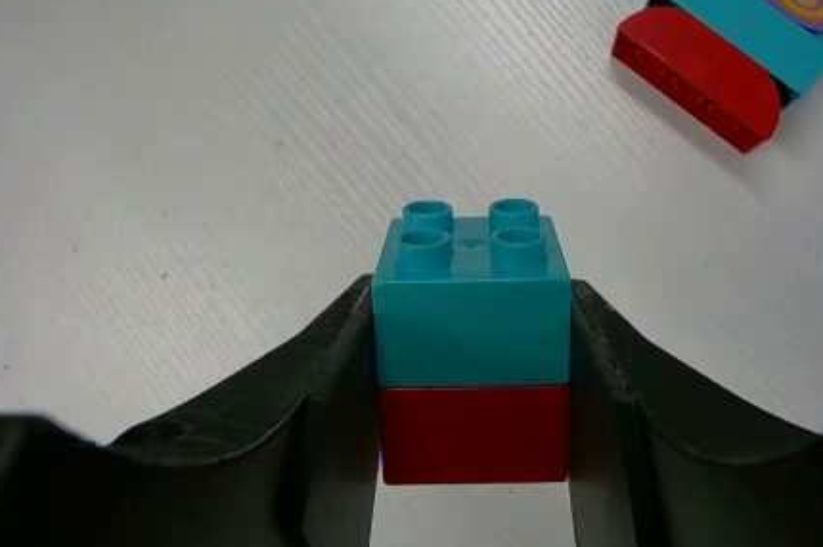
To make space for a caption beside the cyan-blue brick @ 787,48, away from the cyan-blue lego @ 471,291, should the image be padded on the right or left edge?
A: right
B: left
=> A: right
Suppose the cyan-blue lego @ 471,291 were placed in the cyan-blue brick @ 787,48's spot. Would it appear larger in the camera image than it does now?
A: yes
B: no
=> B: no
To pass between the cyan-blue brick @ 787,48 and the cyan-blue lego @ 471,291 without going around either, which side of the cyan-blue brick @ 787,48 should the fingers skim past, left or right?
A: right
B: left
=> B: left
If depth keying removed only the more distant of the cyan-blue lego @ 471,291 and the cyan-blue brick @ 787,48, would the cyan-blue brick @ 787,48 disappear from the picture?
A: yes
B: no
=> A: yes
